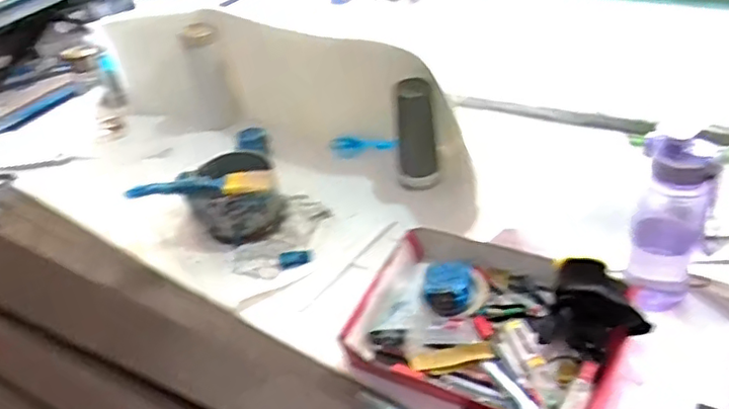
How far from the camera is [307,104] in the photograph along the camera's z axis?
123.5 centimetres

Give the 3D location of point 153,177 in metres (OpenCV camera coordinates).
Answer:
(-0.411, -0.052, 1.238)

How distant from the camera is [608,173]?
1232 mm

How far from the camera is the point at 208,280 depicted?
0.962 meters

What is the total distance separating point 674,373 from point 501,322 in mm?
206

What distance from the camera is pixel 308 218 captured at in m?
1.067

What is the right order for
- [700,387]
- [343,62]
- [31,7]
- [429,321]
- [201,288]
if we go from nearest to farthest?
[700,387], [429,321], [201,288], [343,62], [31,7]

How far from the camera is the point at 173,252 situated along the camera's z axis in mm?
1013

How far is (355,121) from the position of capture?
3.763ft

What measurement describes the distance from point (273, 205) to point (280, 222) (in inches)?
1.45

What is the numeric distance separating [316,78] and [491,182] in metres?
0.632

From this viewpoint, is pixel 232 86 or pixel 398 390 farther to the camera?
pixel 232 86

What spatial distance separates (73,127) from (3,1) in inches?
37.28

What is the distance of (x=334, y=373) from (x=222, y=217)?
340mm

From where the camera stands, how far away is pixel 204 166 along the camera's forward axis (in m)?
1.052

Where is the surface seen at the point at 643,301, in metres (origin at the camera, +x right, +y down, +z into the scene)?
(0.364, 0.126, 0.831)

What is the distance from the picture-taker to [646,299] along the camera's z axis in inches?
32.75

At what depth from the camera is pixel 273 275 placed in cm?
94.7

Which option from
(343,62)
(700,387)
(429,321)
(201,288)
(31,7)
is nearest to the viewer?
(700,387)

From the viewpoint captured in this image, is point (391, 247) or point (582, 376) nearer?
point (582, 376)

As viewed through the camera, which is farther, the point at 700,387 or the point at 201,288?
the point at 201,288

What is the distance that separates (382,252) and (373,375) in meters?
0.208

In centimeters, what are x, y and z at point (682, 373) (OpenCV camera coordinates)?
(37.3, 19.7, 74.5)
